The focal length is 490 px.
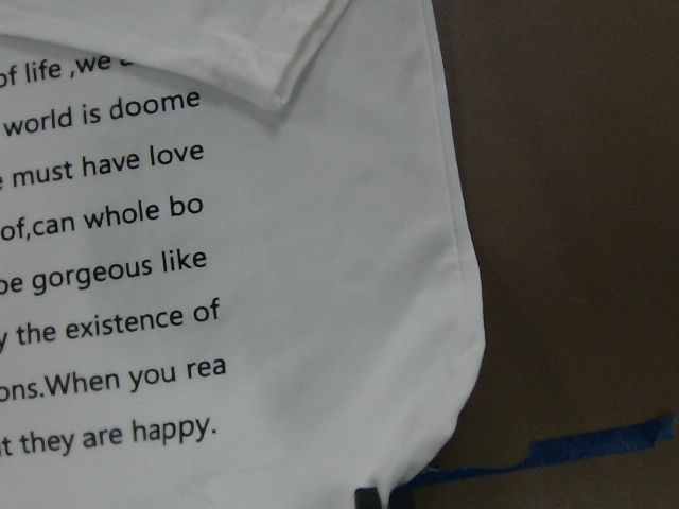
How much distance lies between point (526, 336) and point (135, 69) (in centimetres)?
19.7

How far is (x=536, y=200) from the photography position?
19.9 cm

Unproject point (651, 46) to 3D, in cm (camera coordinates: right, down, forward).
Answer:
(12.7, -8.5, 19.9)

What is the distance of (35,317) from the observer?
8.11 inches

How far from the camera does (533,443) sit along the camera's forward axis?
0.634ft

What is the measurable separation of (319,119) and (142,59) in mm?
79

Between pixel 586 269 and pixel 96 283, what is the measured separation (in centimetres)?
20.1

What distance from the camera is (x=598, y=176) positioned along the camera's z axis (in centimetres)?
19.8

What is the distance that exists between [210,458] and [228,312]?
5.9cm

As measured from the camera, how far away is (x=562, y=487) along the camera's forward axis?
0.629ft

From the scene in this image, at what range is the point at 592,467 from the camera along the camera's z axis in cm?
19.1

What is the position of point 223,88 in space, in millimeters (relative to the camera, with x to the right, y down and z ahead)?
(-49, -69, 205)

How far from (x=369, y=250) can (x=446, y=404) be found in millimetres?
66

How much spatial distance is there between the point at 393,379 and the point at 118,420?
114mm

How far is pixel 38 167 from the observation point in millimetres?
210

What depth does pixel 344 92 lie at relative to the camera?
0.204m

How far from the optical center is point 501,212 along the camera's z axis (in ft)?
0.654

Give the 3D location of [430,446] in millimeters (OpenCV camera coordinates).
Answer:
(30, 66, 166)
